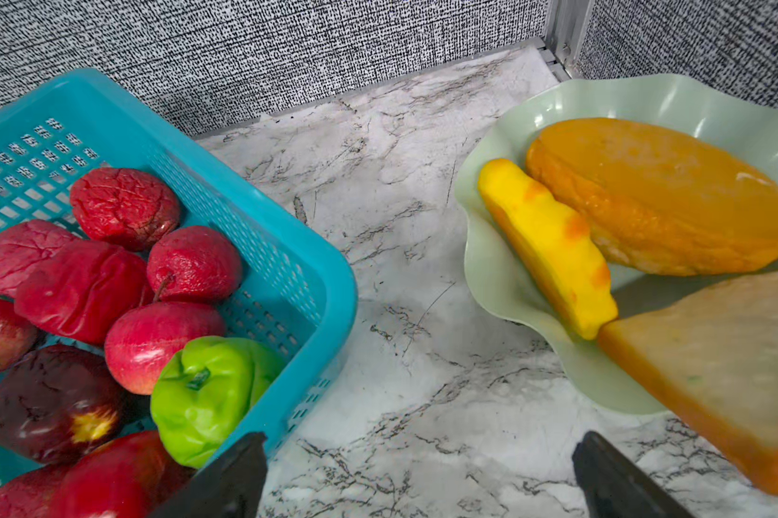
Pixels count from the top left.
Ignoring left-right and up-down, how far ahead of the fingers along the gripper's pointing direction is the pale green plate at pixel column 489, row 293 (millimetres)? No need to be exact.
106
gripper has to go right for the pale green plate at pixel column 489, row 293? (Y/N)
Y
